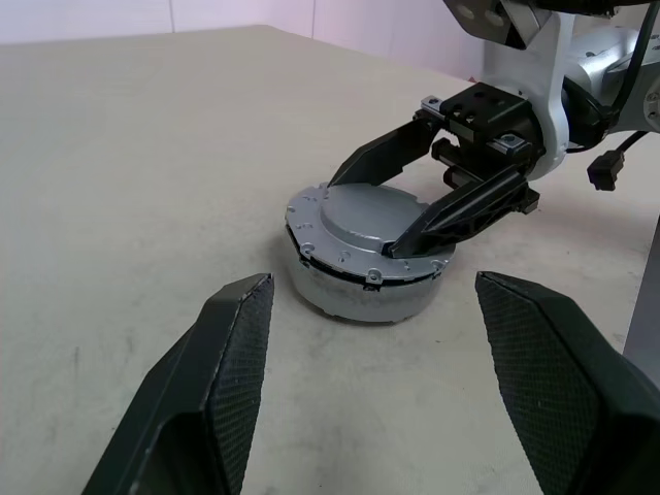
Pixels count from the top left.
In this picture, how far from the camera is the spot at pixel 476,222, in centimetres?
18.6 centimetres
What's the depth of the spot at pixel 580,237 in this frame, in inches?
11.6 inches
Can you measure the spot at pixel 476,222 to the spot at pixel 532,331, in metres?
0.118 metres
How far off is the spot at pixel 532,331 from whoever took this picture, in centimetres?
7.5 centimetres
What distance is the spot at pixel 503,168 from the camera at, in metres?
0.186 metres
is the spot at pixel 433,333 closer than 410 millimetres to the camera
Yes
